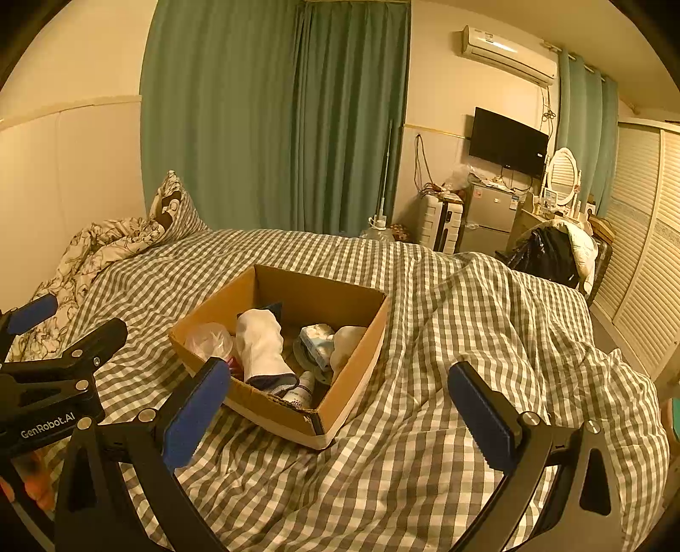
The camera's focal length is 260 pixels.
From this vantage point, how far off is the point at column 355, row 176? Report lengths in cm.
215.3 cm

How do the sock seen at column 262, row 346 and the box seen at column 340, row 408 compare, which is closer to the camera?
the box

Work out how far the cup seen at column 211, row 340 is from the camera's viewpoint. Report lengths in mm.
306 mm

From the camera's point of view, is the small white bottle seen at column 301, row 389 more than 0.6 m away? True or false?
false

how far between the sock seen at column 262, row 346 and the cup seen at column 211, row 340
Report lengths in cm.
7.8 cm

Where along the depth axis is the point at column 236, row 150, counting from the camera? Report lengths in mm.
1282 mm

